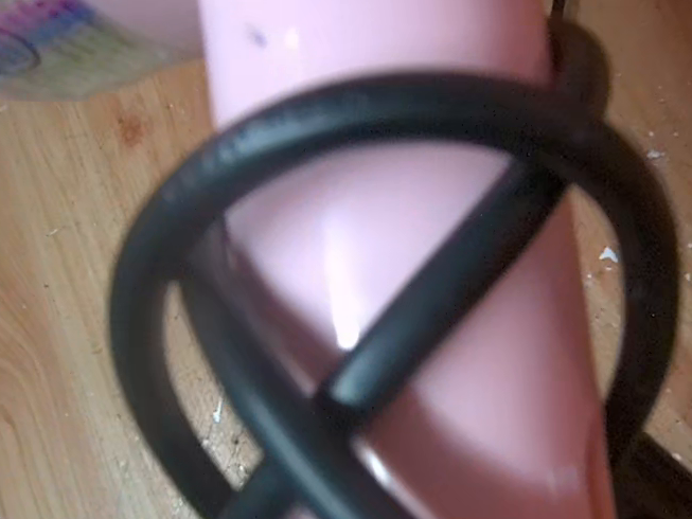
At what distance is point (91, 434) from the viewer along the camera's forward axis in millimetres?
304

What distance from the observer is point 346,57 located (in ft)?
0.214

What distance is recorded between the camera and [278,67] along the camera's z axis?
0.223ft

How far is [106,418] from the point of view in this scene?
30.4 cm

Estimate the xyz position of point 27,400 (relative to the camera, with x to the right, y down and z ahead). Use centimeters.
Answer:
(-13.7, 5.9, 31.9)

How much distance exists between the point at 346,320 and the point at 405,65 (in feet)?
0.071

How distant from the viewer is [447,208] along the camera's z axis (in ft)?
0.199

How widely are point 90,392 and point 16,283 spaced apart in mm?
67

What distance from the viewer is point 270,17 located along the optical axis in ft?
0.226

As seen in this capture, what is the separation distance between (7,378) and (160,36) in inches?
10.89

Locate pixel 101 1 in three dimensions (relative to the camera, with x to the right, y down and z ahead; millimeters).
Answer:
(-27, -27, 87)

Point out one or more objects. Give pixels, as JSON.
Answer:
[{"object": "black cord", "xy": [387, 108]}]

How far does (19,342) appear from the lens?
33.1 cm

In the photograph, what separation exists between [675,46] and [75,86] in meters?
0.254

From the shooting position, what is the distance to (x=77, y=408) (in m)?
0.311
